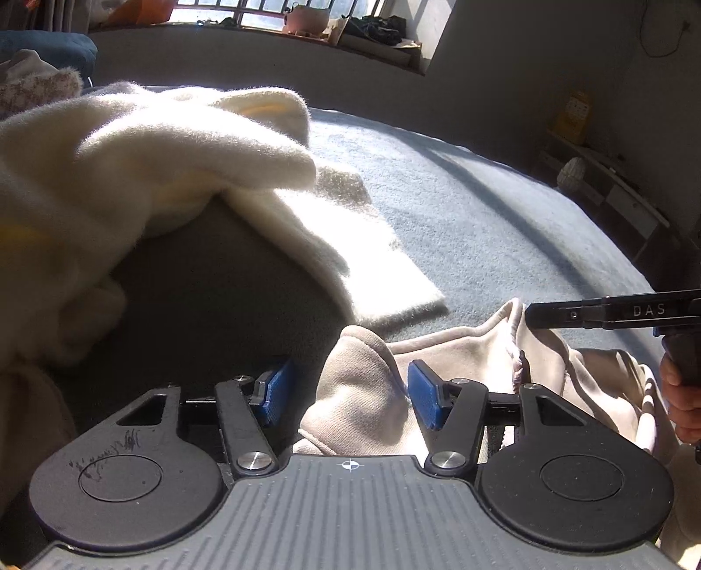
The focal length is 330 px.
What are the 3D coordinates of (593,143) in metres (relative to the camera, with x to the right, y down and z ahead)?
(1.279, -0.773, 1.268)

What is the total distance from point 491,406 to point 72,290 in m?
0.175

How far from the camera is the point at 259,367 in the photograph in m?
0.155

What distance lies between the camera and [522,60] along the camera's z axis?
42.58 inches

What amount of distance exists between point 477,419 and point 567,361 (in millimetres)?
166

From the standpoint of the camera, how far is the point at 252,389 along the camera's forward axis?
0.341 ft

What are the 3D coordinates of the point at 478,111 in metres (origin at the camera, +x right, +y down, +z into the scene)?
(0.570, -0.807, 1.256)

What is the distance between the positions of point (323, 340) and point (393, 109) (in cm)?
131.7

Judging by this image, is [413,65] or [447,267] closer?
[447,267]

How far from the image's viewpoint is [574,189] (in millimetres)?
881

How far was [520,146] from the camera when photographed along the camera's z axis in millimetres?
1370

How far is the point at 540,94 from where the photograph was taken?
3.894ft

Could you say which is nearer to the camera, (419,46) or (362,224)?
(362,224)

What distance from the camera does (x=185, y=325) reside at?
15.7 cm

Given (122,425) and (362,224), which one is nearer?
(122,425)

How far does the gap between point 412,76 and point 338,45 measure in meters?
0.336

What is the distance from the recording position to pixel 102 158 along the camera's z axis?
107mm

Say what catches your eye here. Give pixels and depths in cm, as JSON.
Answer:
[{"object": "fluffy cream garment", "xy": [154, 166], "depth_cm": 12.8}, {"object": "beige sweatshirt", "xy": [364, 395], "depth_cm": 13.9}, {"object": "blue-grey bed cover", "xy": [481, 228], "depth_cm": 37.0}]
